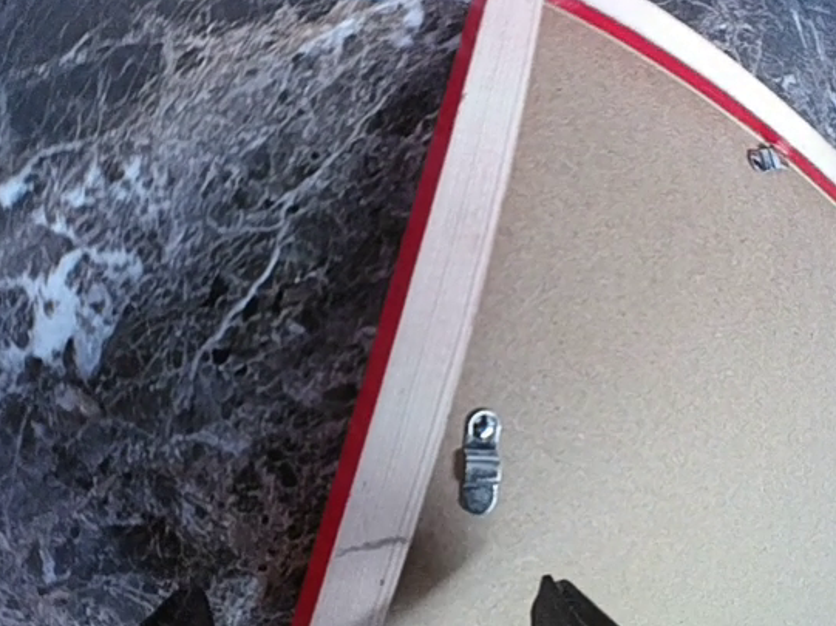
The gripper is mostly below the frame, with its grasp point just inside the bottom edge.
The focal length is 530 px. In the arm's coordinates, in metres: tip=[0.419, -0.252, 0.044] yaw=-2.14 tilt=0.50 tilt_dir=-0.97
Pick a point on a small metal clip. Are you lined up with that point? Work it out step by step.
Small metal clip: pixel (484, 467)
Spot straight below the gripper: (365, 596)
Gap right in the picture ≈ 0.030 m
Gap up in the picture ≈ 0.024 m
Picture right, in the arm's axes = (cos(yaw), sin(yaw)) = (cos(-2.14), sin(-2.14)) = (-0.539, -0.842)
Picture up, in the arm's axes = (-sin(yaw), cos(yaw)) = (0.842, -0.539)
Move = gap right × picture right + gap up × picture up = 0.030 × (-0.539, -0.842) + 0.024 × (0.842, -0.539) = (0.004, -0.038) m
Goal = tip + move = (0.419, -0.252) + (0.004, -0.038) = (0.423, -0.290) m
Distance to move = √(0.004² + (-0.038)²) = 0.038 m
Lined up (within 0.02 m)? 0.038 ≥ 0.02, so no
